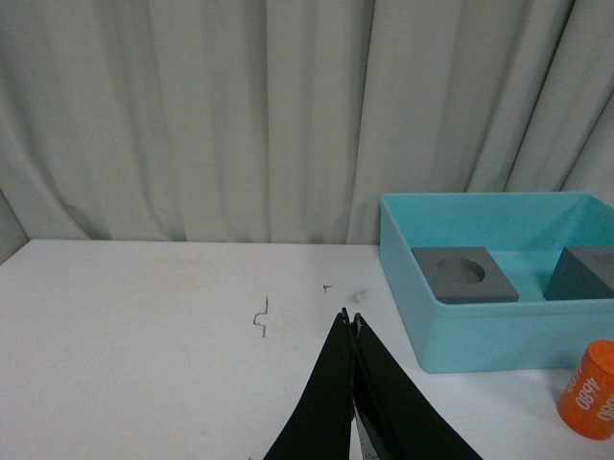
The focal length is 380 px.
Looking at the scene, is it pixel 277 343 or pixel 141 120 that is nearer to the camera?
pixel 277 343

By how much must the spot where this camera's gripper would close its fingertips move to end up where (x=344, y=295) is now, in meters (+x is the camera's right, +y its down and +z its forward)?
(0.041, 0.058, 0.405)

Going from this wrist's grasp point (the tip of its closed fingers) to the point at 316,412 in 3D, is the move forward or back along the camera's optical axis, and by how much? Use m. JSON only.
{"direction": "back", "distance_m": 0.036}

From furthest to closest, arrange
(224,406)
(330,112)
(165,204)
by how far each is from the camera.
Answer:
(165,204) → (330,112) → (224,406)

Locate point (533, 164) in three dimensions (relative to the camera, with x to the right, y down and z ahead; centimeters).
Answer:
(31.4, -9.9, 52.5)

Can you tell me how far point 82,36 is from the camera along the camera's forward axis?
429 mm

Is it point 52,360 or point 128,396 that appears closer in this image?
point 128,396

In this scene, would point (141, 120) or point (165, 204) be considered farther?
point (165, 204)

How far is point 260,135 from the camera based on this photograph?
51.0cm

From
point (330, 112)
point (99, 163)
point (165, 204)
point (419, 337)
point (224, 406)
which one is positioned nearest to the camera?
point (224, 406)

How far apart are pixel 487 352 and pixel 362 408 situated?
358 mm

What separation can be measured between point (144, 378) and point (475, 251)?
392 mm

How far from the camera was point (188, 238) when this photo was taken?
0.610 metres

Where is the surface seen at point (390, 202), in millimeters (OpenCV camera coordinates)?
(118, -46, 537)

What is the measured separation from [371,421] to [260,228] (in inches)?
20.99

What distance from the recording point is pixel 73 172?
0.547 meters

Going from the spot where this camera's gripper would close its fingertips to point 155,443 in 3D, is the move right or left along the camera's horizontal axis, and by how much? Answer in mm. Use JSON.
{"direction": "left", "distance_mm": 143}

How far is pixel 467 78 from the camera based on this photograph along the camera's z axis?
47.2 cm

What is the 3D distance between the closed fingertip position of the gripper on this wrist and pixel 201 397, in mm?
329

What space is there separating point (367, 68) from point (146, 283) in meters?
0.403

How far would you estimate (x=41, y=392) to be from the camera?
1.251ft

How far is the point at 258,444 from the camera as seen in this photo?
33.7 centimetres

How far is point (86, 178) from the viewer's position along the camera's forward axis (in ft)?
1.810

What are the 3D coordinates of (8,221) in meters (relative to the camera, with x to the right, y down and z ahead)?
(-0.457, -0.021, 0.580)

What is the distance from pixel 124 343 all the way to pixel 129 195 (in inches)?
8.80

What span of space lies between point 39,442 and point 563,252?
58.7 centimetres

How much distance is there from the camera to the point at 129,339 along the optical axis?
443 mm
